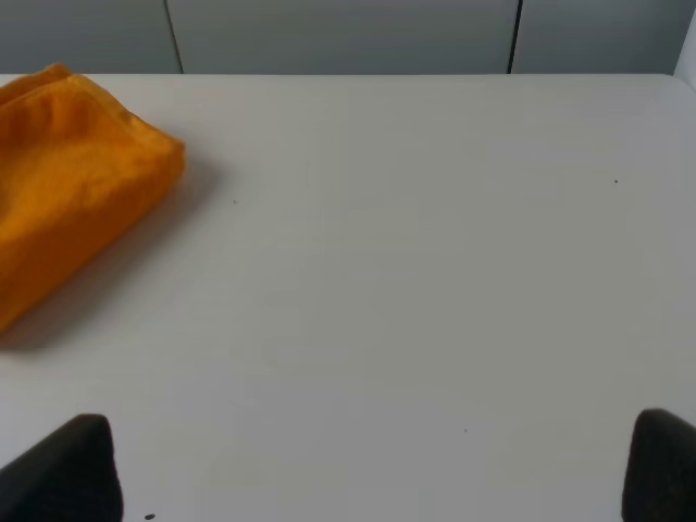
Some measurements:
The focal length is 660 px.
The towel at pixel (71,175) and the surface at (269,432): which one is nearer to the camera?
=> The surface at (269,432)
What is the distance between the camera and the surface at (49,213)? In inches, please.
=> 18.4 inches
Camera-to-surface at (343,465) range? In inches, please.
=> 15.4 inches
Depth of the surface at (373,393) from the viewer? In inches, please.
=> 16.6 inches
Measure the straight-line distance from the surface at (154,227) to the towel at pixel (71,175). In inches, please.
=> 2.8 inches
